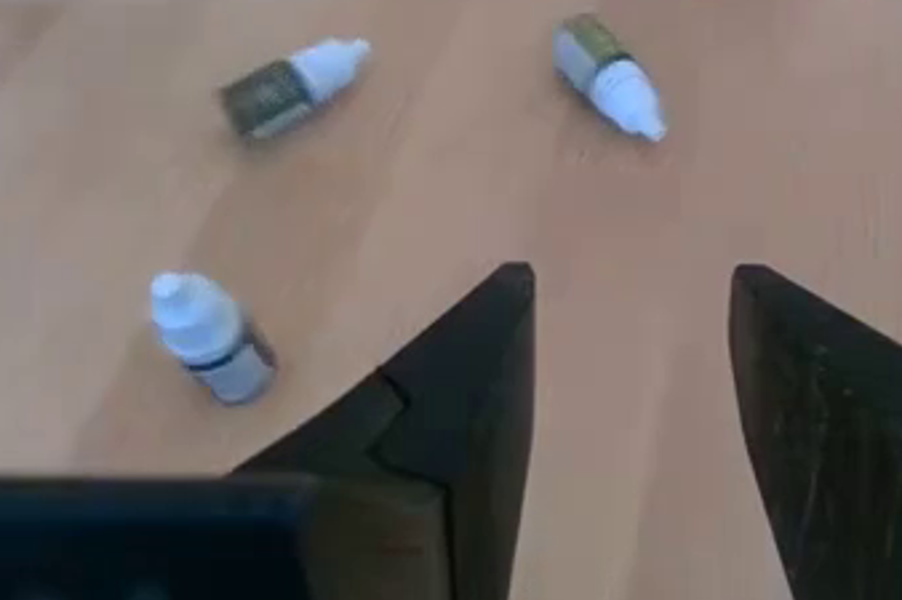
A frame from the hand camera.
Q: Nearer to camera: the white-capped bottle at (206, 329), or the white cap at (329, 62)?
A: the white-capped bottle
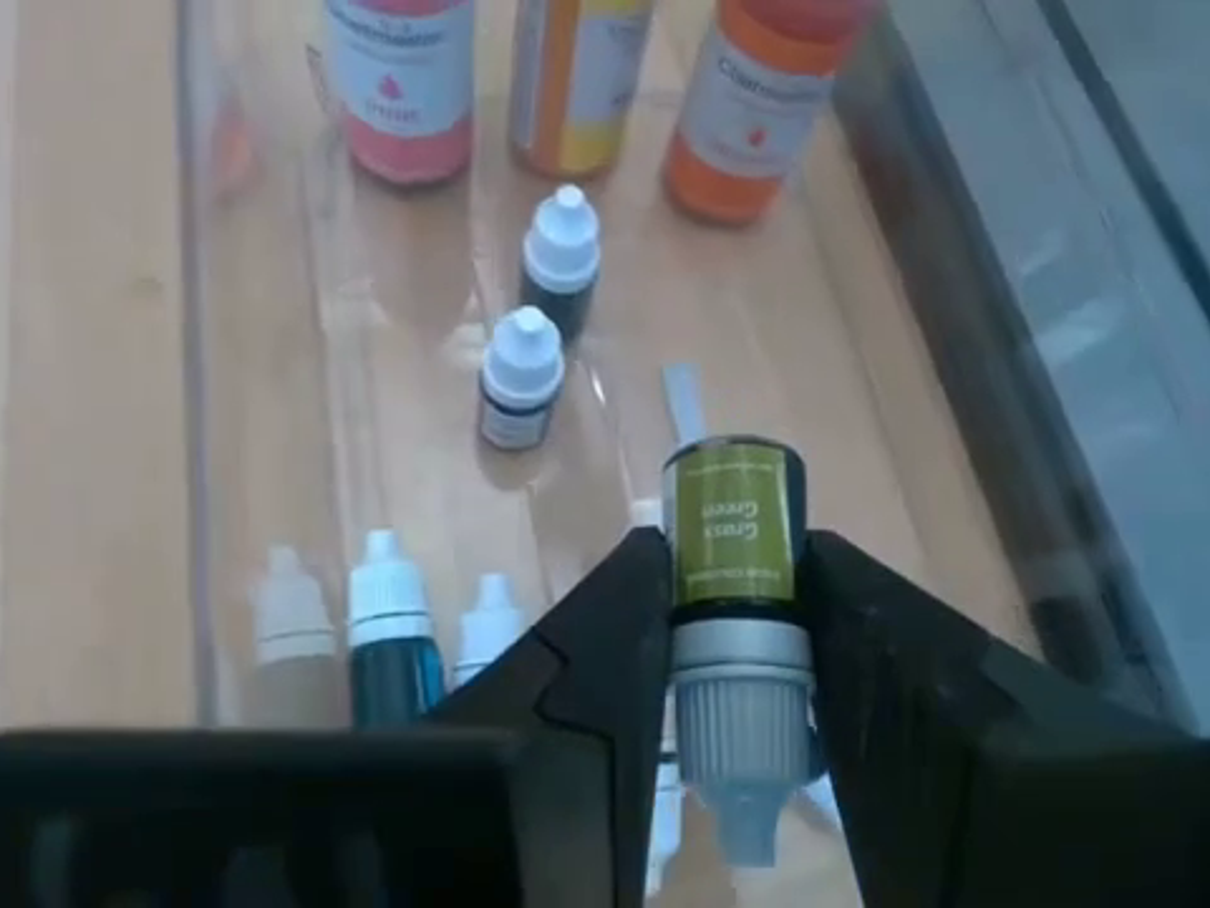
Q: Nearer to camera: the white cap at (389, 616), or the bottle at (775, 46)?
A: the white cap
